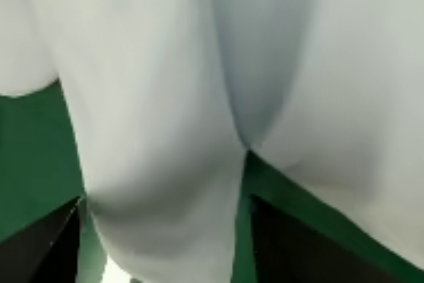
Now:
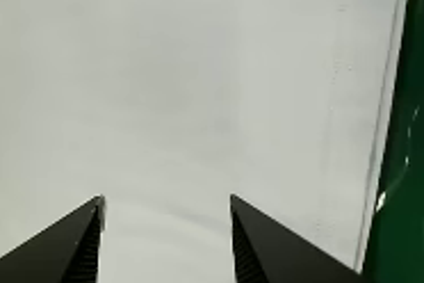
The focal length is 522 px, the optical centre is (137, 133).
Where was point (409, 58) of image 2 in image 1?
out of view
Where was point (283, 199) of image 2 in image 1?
out of view
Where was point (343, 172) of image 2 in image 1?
out of view
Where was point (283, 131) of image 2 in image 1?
out of view
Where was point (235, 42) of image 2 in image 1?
out of view
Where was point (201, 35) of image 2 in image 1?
out of view
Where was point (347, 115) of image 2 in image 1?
out of view
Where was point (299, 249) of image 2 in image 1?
on the gripper
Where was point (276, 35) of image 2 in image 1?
out of view
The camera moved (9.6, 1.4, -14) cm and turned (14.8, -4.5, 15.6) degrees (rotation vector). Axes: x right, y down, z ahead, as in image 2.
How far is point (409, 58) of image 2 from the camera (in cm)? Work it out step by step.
In image 1: out of view, so can't triangulate
Depth ~ 23.5 cm
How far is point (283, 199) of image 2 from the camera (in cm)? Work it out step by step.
In image 1: out of view, so can't triangulate
Depth ~ 28.4 cm
